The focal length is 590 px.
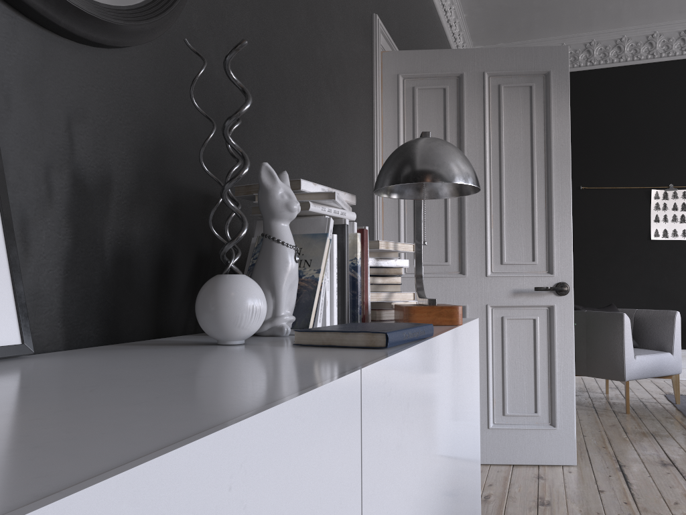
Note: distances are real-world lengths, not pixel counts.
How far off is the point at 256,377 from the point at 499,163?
298cm

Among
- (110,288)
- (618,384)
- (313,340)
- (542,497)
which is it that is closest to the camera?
(313,340)

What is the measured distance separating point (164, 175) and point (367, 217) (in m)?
1.79

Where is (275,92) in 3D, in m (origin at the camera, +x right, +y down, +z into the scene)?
(-0.24, -0.62, 2.08)

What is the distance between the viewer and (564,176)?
133 inches

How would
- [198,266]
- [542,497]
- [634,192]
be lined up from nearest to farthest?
[198,266], [542,497], [634,192]

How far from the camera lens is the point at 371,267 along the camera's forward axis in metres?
2.05

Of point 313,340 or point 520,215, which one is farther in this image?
point 520,215

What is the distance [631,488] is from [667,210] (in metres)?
4.55

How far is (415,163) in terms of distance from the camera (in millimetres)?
1701

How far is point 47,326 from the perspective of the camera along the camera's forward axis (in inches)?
43.8

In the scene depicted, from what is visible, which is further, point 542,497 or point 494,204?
point 494,204

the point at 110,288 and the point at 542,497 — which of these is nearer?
the point at 110,288

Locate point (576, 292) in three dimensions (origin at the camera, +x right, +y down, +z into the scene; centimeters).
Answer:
(269, 27, 684)

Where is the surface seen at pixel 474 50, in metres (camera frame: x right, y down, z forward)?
(0.76, -1.26, 3.43)

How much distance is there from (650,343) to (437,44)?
10.7ft

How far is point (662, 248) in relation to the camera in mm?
6569

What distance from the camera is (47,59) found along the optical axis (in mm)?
1121

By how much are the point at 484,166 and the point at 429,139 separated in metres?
1.74

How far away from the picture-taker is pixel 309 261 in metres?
1.46

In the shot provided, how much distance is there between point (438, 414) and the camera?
132 cm

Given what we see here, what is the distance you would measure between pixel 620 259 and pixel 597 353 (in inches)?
87.8

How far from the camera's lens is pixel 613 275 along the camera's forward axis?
6720mm
